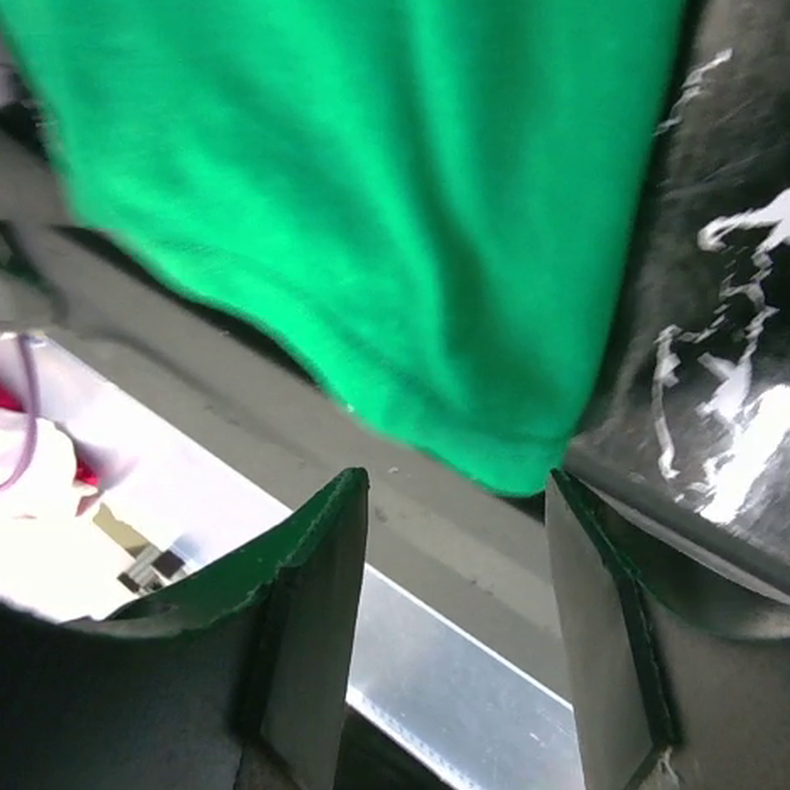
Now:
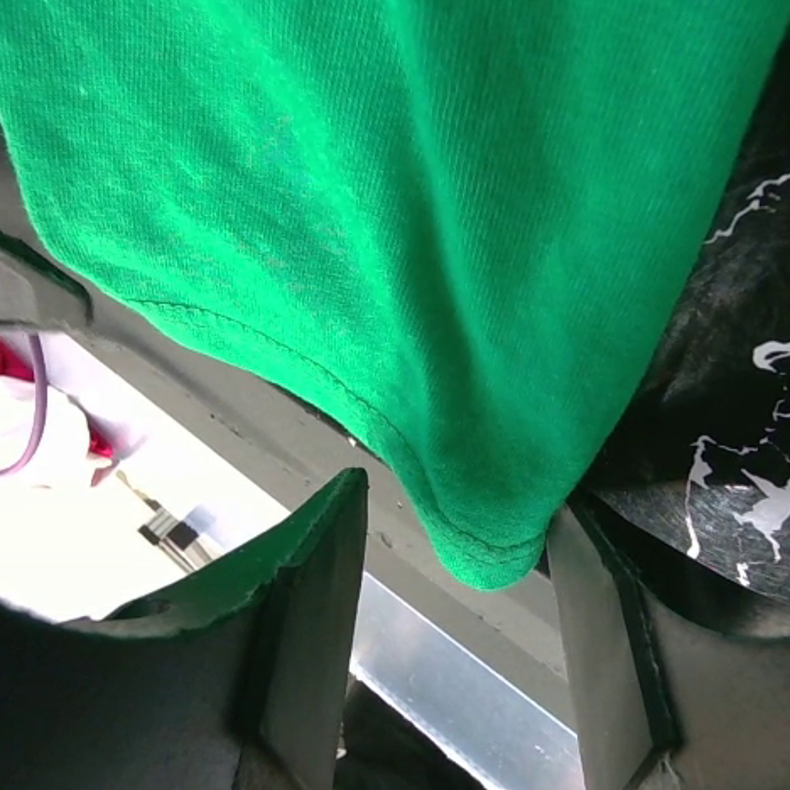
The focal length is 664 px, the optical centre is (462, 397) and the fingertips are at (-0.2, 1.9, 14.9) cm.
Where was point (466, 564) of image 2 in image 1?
[479, 463]
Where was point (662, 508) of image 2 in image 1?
[638, 418]
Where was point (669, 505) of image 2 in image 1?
[643, 413]
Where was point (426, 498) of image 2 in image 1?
[431, 414]
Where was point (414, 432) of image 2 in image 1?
[416, 353]
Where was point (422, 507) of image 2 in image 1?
[429, 420]
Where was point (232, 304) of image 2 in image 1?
[244, 243]
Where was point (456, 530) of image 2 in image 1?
[468, 429]
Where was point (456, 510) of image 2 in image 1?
[467, 406]
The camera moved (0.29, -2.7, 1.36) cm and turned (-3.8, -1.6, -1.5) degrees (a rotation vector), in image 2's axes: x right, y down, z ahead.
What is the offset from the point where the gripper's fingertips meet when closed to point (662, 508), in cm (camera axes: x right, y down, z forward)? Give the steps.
In image 1: (638, 418)
Lens distortion: small
Without the rotation = (638, 418) rotated by (3.8, 1.6, 1.5) degrees = (658, 379)
Shift in y = 379 − 508 = -129 px
Pixels from centre = 379 − 397 = -18 px
Depth = (focal length × move down − pixels from centre × move ahead) ÷ shift = (664 × (-2.7) − (-18) × 1.36) ÷ (-129) = (-1792.8 − (-24.48)) ÷ (-129) = -1768.32 ÷ (-129) = 13.7 cm
Right of the camera = (x − centre x) × depth ÷ focal length = (662 − 462) × 13.7 ÷ 664 = 4.1 cm
Down from the camera = (y − centre y) × depth ÷ focal length = (508 − 397) × 13.7 ÷ 664 = 2.3 cm
From the fingertips = (right, down, depth) − fingertips = (4.1, 2.3, 13.7) − (-0.2, 1.9, 14.9) = (4.3, 0.4, -1.2) cm
Between the fingers? maybe
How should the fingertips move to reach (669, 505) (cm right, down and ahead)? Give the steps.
In image 1: (643, 413)
Lens distortion: small
Without the rotation = (643, 413) rotated by (3.8, 1.6, 1.5) degrees = (663, 374)
Shift in y = 374 − 505 = -131 px
Pixels from centre = 374 − 397 = -23 px
Depth = (focal length × move down − pixels from centre × move ahead) ÷ shift = (664 × (-2.7) − (-23) × 1.36) ÷ (-131) = (-1792.8 − (-31.28)) ÷ (-131) = -1761.52 ÷ (-131) = 13.4 cm
Right of the camera = (x − centre x) × depth ÷ focal length = (669 − 462) × 13.4 ÷ 664 = 4.2 cm
Down from the camera = (y − centre y) × depth ÷ focal length = (505 − 397) × 13.4 ÷ 664 = 2.2 cm
From the fingertips = (right, down, depth) − fingertips = (4.2, 2.2, 13.4) − (-0.2, 1.9, 14.9) = (4.4, 0.3, -1.5) cm
Between the fingers? maybe
